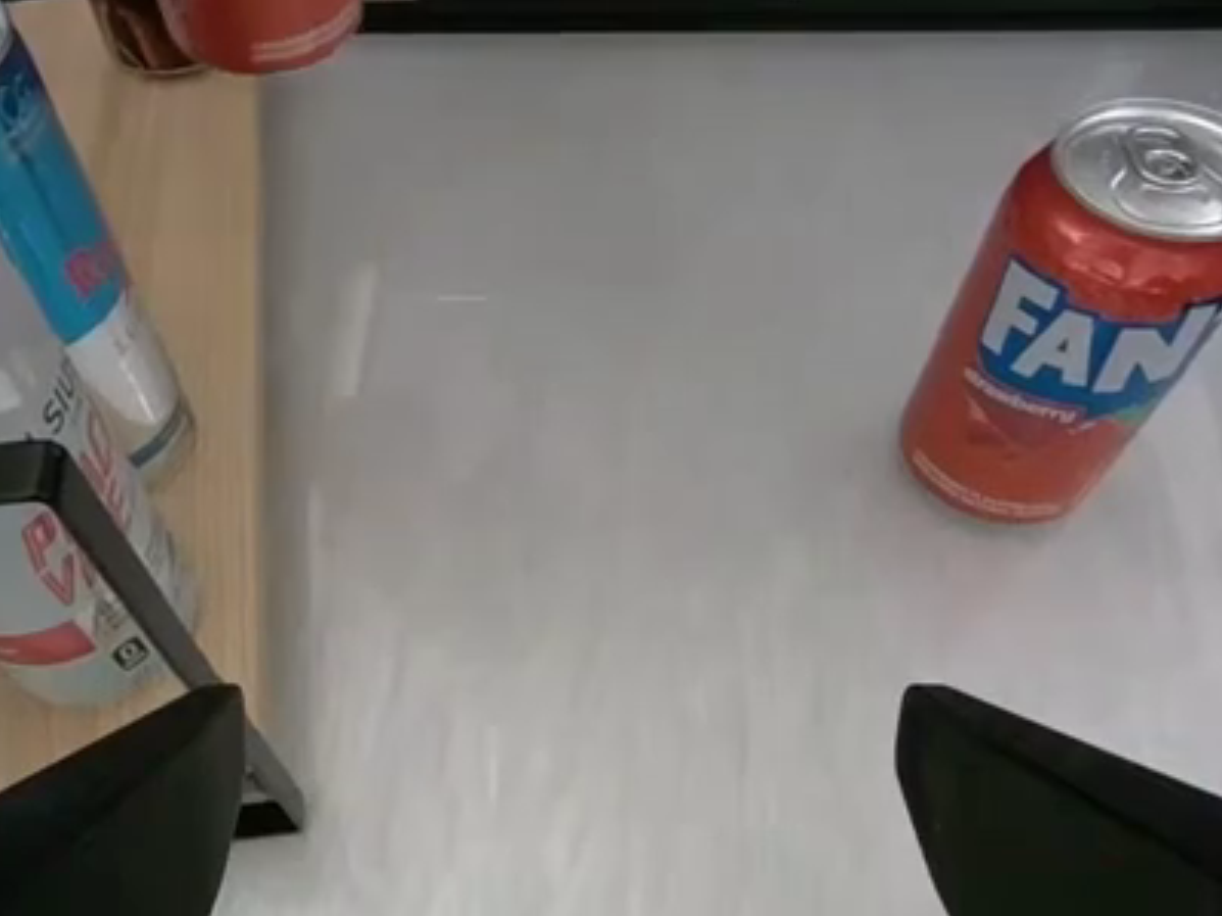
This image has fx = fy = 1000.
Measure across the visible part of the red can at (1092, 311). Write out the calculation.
Actual size ~ 6.4 cm
Edges: (991, 230), (1178, 379)
Size in pixels = sqrt((1178 - 991)**2 + (379 - 230)**2) = 239 px
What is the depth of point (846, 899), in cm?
27.7
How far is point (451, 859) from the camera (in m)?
0.29
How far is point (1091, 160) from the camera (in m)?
0.25
